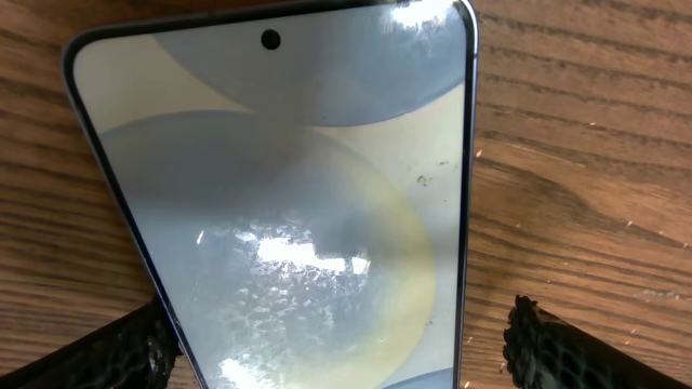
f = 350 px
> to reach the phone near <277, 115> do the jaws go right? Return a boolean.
False
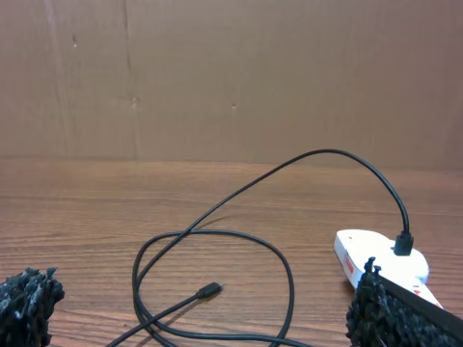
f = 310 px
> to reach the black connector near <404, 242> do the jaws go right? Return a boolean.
True
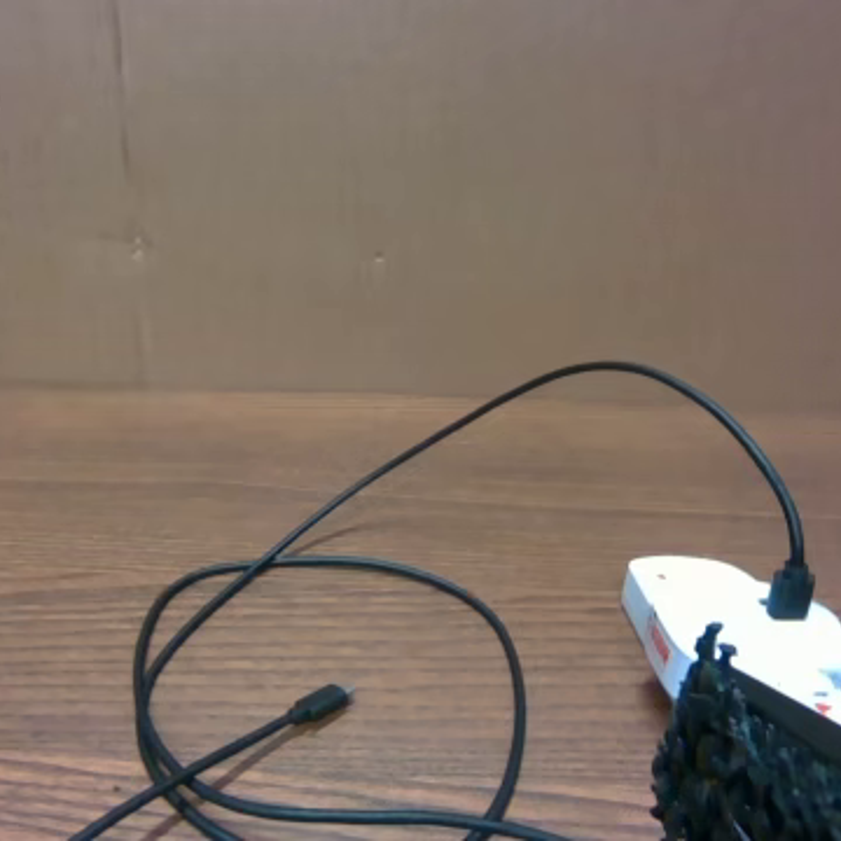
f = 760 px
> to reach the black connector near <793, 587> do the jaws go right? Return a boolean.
True
